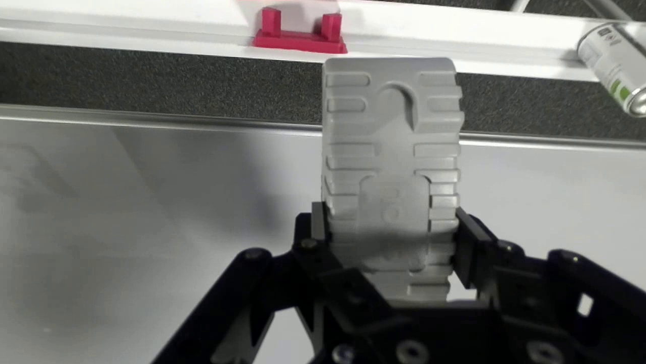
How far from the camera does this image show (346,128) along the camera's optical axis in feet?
0.469

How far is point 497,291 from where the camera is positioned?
98mm

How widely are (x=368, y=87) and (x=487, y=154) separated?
40.3 centimetres

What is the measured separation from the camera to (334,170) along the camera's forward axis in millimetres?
145

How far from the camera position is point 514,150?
0.495 metres

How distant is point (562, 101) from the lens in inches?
62.10

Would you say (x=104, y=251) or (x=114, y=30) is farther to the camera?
(x=114, y=30)

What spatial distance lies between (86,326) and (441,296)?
0.469 m

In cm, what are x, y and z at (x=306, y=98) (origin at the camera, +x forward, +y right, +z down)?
(165.4, -7.4, -37.4)

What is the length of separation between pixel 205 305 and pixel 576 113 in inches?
76.35

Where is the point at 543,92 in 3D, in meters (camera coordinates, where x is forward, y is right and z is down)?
(1.547, 0.927, -0.378)

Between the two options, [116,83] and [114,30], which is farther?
[116,83]

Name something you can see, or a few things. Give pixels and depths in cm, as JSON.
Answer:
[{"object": "grey ridged eraser", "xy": [393, 151], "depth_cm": 14.5}]

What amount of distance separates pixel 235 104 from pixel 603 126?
5.500ft

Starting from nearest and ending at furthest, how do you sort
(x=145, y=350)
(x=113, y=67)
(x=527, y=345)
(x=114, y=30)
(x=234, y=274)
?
(x=527, y=345) → (x=234, y=274) → (x=145, y=350) → (x=114, y=30) → (x=113, y=67)

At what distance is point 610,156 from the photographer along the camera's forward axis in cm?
51.3

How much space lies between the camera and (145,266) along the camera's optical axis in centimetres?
45.7

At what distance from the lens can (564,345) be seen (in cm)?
7.7
